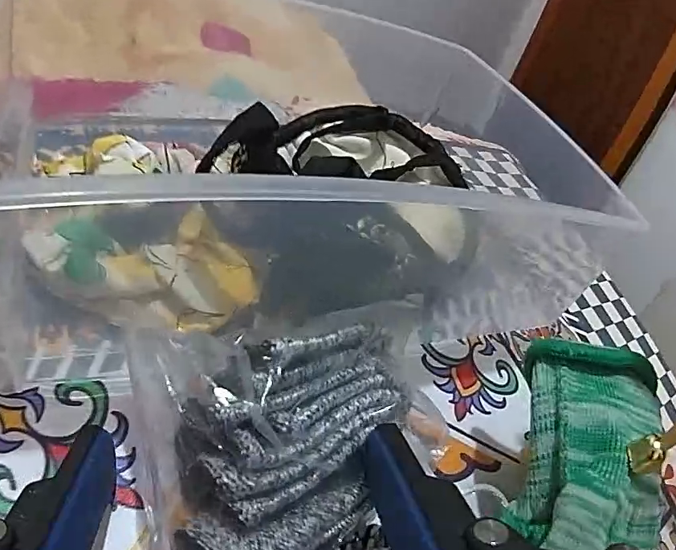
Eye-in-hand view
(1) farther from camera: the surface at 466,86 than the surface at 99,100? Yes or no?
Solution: yes
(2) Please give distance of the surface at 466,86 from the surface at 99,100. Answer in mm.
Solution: 206 mm
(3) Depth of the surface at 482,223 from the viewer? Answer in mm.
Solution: 132 mm
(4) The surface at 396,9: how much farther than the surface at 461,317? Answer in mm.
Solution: 1565 mm
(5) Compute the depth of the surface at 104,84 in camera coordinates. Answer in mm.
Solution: 203 mm
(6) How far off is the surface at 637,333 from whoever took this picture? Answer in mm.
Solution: 281 mm
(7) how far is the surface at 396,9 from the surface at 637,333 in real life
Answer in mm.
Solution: 1819 mm
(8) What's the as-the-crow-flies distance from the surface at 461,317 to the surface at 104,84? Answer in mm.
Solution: 188 mm
